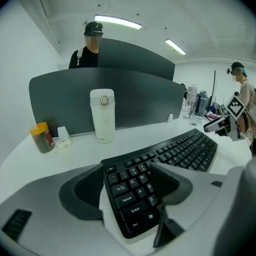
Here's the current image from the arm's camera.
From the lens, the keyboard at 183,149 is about 18cm away.
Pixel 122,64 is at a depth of 33cm.
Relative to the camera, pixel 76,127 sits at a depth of 25cm.
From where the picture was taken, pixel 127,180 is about 11cm away.
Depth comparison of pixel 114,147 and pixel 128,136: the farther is pixel 128,136.
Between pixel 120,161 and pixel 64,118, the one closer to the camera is pixel 120,161.
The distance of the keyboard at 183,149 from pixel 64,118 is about 40cm.
